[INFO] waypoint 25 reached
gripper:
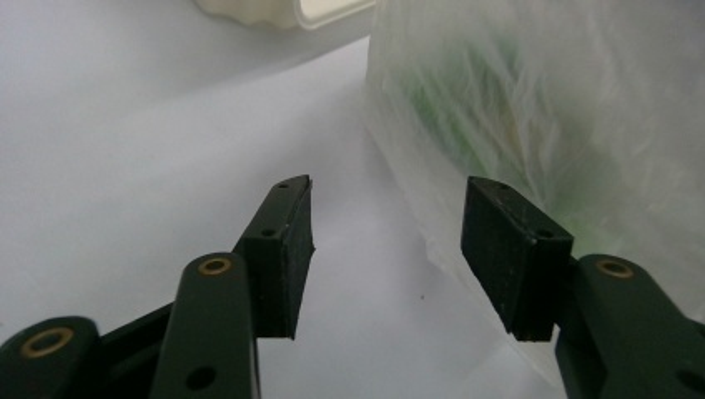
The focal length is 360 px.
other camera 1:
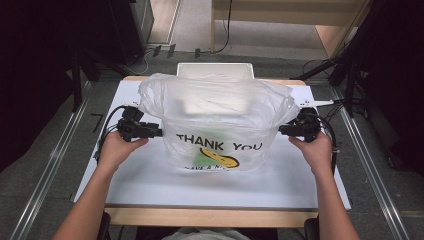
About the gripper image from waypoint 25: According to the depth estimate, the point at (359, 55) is 22.9 centimeters from the camera.
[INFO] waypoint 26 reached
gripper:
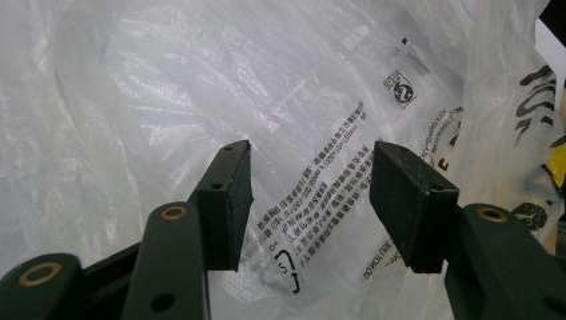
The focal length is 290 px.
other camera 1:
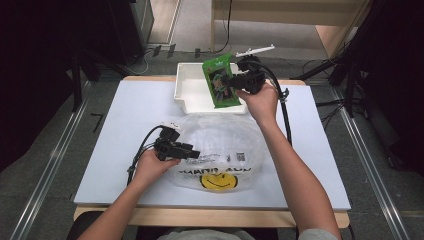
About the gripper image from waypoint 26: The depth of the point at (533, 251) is 5.9 centimeters.
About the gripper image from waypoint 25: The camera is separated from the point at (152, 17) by 19.1 centimeters.
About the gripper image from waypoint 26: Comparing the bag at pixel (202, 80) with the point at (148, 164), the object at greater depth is the bag at pixel (202, 80).
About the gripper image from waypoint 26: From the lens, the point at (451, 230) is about 7.6 centimeters away.
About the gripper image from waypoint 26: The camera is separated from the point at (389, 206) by 9.5 centimeters.
